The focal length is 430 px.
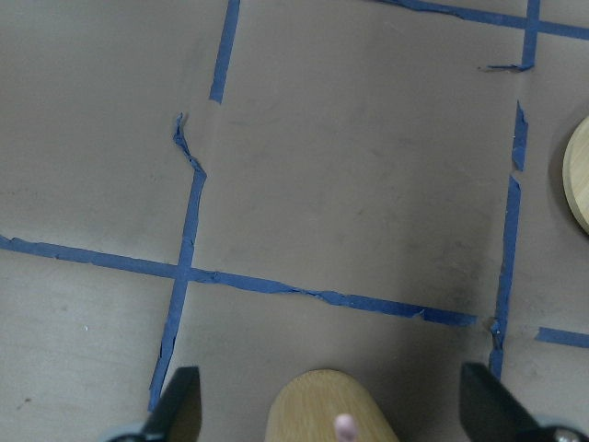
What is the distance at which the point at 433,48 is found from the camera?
1.094 ft

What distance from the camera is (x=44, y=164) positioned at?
32.5 centimetres

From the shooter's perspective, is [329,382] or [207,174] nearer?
[329,382]

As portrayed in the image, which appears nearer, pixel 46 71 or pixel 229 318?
pixel 229 318

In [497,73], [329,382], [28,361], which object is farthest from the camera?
[497,73]

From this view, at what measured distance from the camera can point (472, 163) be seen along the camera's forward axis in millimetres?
324

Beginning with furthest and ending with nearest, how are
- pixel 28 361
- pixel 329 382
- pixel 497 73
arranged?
pixel 497 73, pixel 28 361, pixel 329 382

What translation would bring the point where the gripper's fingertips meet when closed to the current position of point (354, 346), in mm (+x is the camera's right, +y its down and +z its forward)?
(29, 34, 150)

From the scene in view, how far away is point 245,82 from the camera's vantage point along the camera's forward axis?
33.1 cm

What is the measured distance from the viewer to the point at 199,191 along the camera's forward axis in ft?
1.057

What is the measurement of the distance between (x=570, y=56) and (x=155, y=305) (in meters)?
0.373

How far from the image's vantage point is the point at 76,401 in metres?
0.306

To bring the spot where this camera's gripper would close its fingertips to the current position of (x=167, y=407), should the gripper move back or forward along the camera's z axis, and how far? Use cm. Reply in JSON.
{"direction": "back", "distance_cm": 4.2}

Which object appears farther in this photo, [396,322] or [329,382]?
[396,322]

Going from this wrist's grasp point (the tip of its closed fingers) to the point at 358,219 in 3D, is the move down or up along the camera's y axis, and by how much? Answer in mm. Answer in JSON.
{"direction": "up", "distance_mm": 59}

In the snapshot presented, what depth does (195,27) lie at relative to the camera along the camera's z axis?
33.6cm

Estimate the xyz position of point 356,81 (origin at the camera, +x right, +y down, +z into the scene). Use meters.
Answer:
(0.044, -0.106, 0.331)

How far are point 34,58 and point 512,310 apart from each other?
0.414 meters

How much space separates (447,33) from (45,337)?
1.258ft

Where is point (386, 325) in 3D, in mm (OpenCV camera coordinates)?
(64, 79, 311)

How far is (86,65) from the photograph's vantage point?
33.3 cm

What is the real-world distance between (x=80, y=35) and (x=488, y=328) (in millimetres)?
385

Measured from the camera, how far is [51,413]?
1.003 feet

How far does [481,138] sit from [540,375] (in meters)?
0.180

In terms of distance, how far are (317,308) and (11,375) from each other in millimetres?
228

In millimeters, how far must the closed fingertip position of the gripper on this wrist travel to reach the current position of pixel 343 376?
151

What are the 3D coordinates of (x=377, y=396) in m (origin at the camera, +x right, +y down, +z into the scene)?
(0.056, 0.129, 0.306)
